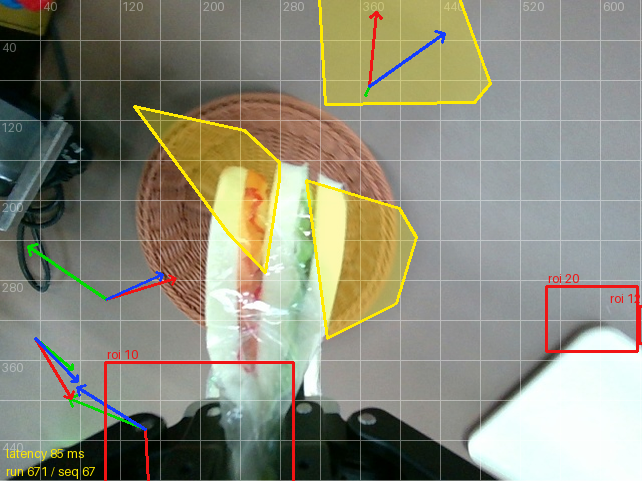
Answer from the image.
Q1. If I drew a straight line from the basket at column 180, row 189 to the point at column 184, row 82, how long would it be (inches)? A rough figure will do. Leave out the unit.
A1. 5

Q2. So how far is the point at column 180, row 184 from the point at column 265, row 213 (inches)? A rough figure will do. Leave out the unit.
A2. 14

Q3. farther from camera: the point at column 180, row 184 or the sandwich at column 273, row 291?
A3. point at column 180, row 184

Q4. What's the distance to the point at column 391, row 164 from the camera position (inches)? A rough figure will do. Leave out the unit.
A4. 18

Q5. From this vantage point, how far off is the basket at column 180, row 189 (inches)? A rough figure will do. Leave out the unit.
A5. 18

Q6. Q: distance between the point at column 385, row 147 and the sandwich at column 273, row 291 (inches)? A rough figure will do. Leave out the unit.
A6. 14

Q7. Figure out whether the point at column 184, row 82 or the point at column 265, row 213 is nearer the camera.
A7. point at column 265, row 213

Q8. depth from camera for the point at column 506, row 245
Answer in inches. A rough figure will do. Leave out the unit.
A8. 18

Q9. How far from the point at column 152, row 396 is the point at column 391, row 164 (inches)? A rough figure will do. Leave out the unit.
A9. 19

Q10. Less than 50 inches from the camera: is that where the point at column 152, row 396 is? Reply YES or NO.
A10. YES

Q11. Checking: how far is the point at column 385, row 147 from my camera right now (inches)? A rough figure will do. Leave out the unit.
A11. 17

